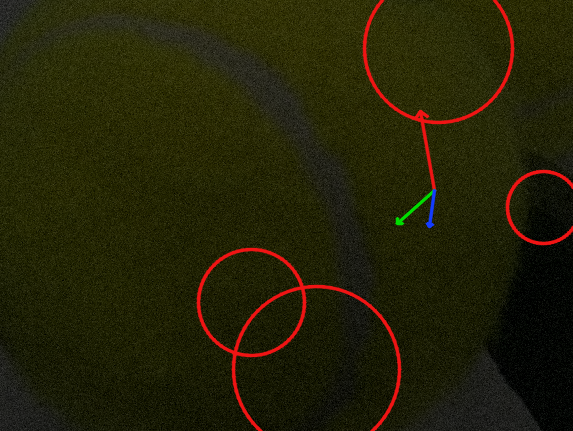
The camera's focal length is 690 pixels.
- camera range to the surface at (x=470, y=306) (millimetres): 64
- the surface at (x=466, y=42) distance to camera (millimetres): 64
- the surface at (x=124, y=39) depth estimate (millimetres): 52
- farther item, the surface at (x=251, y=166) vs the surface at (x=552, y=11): surface at (x=552, y=11)
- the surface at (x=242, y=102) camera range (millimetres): 50
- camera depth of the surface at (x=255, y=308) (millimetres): 53
